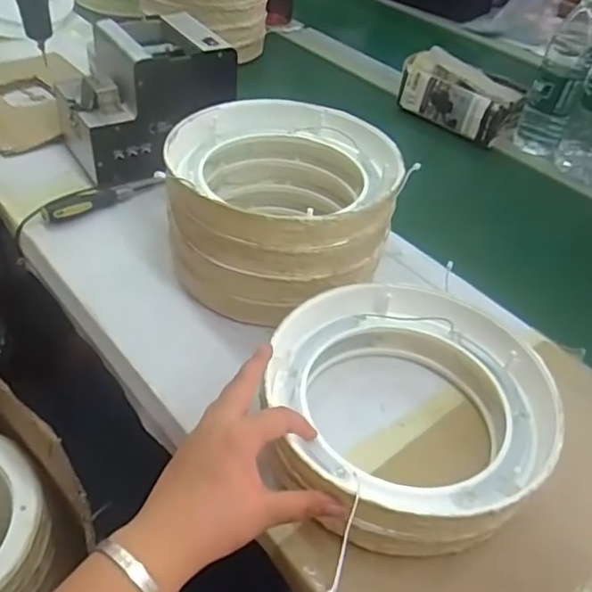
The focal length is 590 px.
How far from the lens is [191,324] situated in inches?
21.56

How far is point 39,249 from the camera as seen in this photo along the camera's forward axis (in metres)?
0.594

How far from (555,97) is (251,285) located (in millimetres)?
517

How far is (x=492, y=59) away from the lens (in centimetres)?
114.0

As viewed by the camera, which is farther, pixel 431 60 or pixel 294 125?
pixel 431 60

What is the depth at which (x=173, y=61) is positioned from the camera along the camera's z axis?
620 mm

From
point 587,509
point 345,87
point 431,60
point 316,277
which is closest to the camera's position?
point 587,509

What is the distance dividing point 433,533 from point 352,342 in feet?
0.625

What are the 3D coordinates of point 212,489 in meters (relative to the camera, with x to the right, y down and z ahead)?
(-0.049, 0.114, 0.345)

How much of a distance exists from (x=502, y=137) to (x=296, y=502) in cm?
67.4

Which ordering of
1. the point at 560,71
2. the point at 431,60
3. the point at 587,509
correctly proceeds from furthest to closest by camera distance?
the point at 431,60 → the point at 560,71 → the point at 587,509

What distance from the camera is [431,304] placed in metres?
0.505

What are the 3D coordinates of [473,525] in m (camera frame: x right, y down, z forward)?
(0.114, 0.147, 0.377)

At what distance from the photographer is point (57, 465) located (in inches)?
21.23

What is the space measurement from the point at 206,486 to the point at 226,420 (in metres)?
0.042

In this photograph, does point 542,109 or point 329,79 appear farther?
point 329,79

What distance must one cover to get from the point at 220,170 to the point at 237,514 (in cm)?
37.5

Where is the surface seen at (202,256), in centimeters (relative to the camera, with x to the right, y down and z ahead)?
(-8.1, -3.5, 51.4)

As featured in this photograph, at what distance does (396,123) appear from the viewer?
91.7cm

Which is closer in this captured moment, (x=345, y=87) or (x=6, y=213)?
(x=6, y=213)

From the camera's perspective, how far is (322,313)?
1.601ft

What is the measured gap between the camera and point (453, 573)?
1.285 ft

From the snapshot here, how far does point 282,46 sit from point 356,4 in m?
0.427
